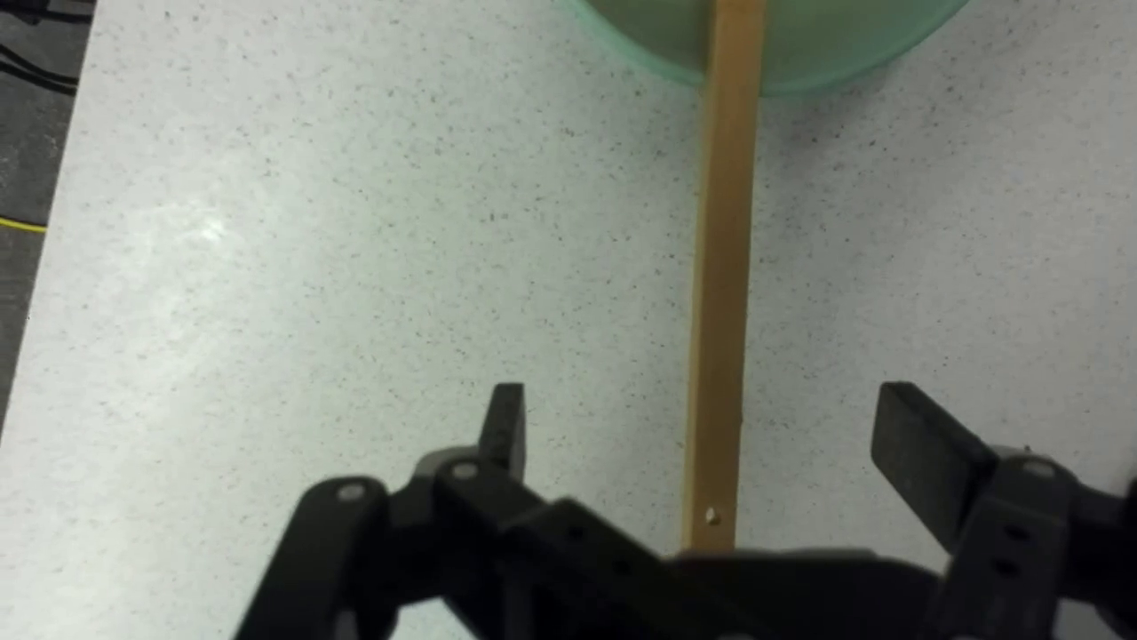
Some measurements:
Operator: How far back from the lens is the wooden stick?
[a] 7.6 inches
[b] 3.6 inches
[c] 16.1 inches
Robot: [a]
